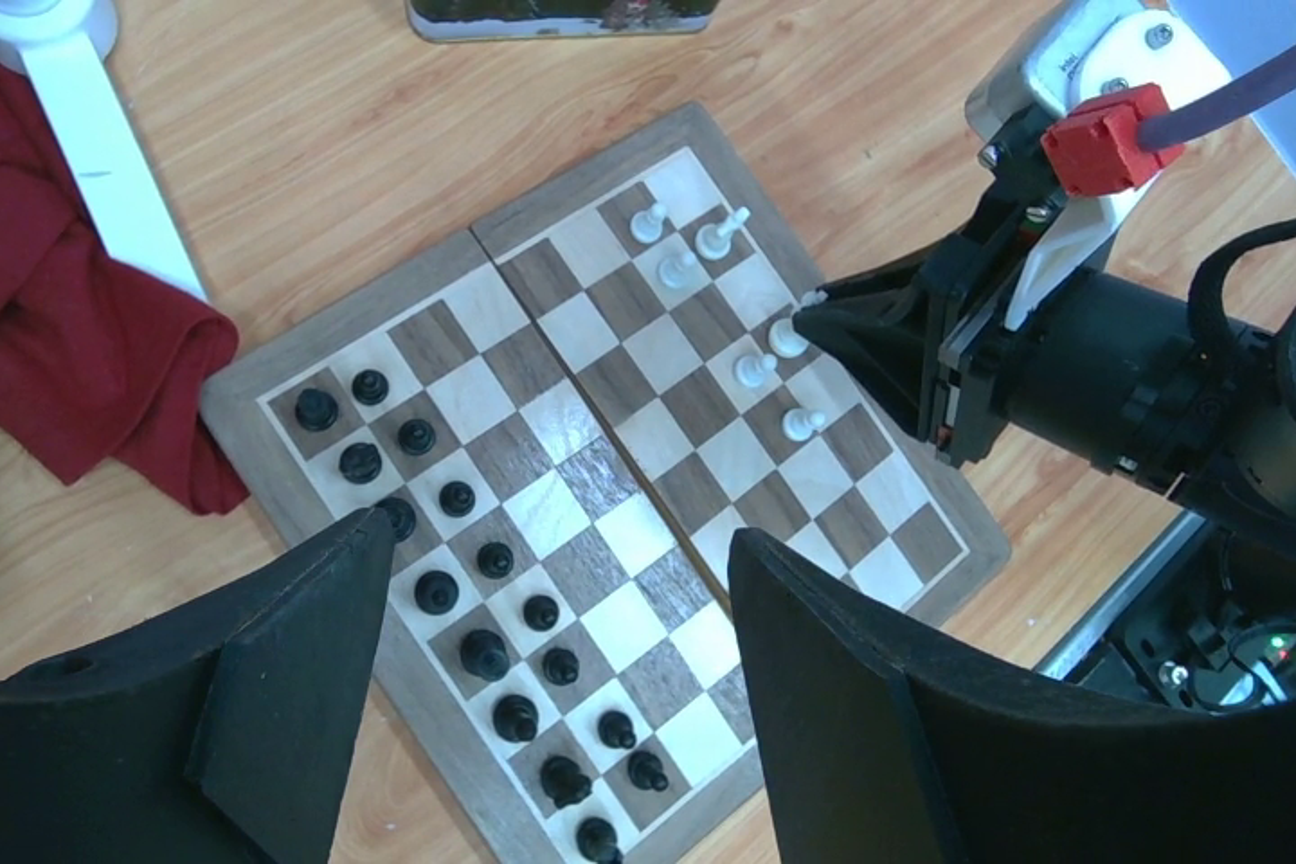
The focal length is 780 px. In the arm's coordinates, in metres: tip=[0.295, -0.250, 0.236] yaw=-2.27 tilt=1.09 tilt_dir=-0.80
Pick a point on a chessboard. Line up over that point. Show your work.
Chessboard: pixel (501, 400)
Going straight down, the gripper lands at: (473, 573)
Error right in the image: about 0.010 m
Error up in the image: about 0.077 m
Image right, in the arm's axes = (cos(yaw), sin(yaw)) = (cos(-2.27), sin(-2.27)) = (-0.644, -0.765)
Image up, in the arm's axes = (-sin(yaw), cos(yaw)) = (0.765, -0.644)
Move = error right * image right + error up * image up = 0.010 * (-0.644, -0.765) + 0.077 * (0.765, -0.644) = (0.052, -0.057) m
Target = tip + move = (0.295, -0.250) + (0.052, -0.057) = (0.347, -0.307) m
Length of the move = sqrt(0.052^2 + (-0.057)^2) = 0.077 m
Lined up already (within 0.02 m)? 0.077 >= 0.02, so no
